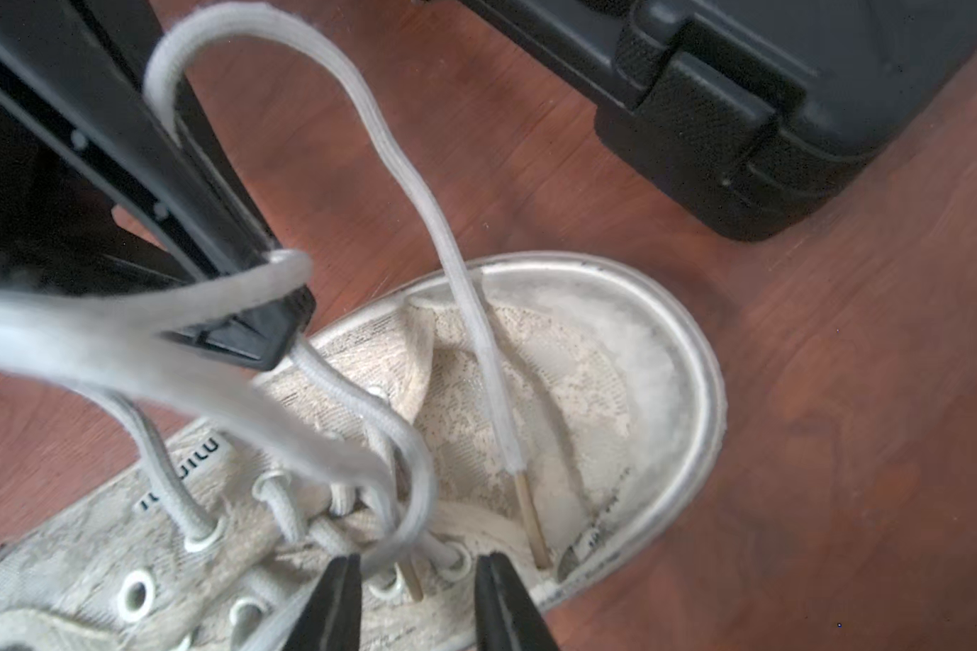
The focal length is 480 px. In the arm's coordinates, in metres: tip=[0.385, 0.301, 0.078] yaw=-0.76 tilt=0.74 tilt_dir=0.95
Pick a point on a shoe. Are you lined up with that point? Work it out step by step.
Shoe: at (110, 632)
Spot straight below the gripper: (434, 567)
Gap right in the picture ≈ -0.062 m
Gap up in the picture ≈ -0.008 m
Picture right, in the arm's axes = (cos(yaw), sin(yaw)) = (cos(-0.76), sin(-0.76)) = (0.725, -0.689)
Picture up, in the arm's axes = (-sin(yaw), cos(yaw)) = (0.689, 0.725)
Move = gap right * picture right + gap up * picture up = -0.062 * (0.725, -0.689) + (-0.008) * (0.689, 0.725) = (-0.050, 0.037) m
Target = tip + move = (0.385, 0.301) + (-0.050, 0.037) = (0.335, 0.338) m
Distance to move = sqrt((-0.050)^2 + 0.037^2) = 0.062 m
Lined up (within 0.02 m)? 0.062 >= 0.02, so no
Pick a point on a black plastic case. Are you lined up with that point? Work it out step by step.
Black plastic case: at (758, 30)
Spot straight below the gripper: (434, 567)
Gap right in the picture ≈ 0.082 m
Gap up in the picture ≈ 0.118 m
Picture right, in the arm's axes = (cos(yaw), sin(yaw)) = (cos(-0.76), sin(-0.76)) = (0.725, -0.689)
Picture up, in the arm's axes = (-sin(yaw), cos(yaw)) = (0.689, 0.725)
Move = gap right * picture right + gap up * picture up = 0.082 * (0.725, -0.689) + 0.118 * (0.689, 0.725) = (0.141, 0.029) m
Target = tip + move = (0.385, 0.301) + (0.141, 0.029) = (0.526, 0.330) m
Distance to move = sqrt(0.141^2 + 0.029^2) = 0.144 m
Lined up (within 0.02 m)? 0.144 >= 0.02, so no
